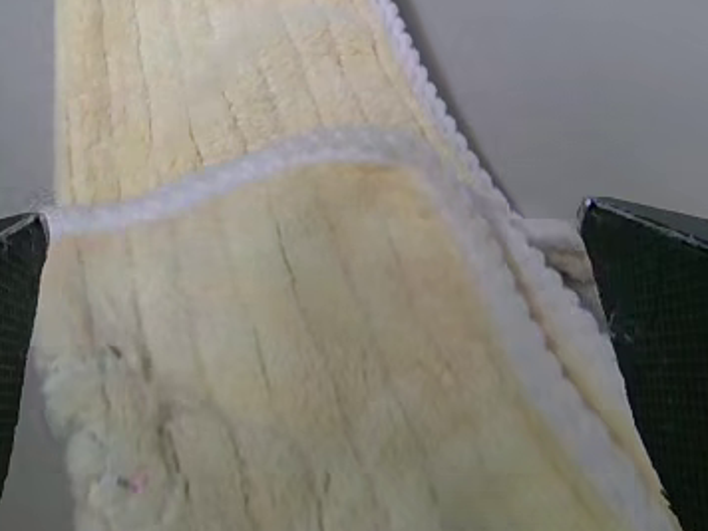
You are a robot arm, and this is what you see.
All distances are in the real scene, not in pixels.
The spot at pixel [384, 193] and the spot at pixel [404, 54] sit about 0.064 m from each other.
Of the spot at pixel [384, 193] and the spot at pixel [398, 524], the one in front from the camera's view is the spot at pixel [398, 524].
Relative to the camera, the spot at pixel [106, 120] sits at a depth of 0.245 m.
